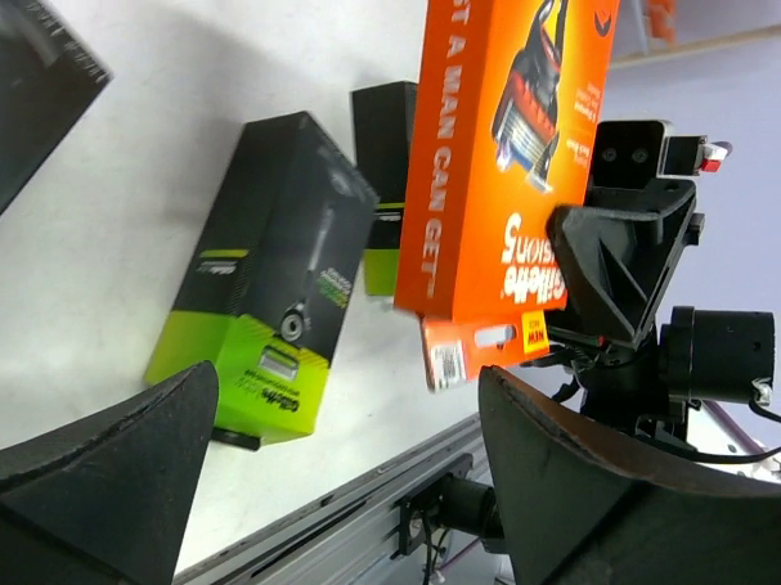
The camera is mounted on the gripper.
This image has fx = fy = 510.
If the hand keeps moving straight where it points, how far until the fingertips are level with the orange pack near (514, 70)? ~0.078 m
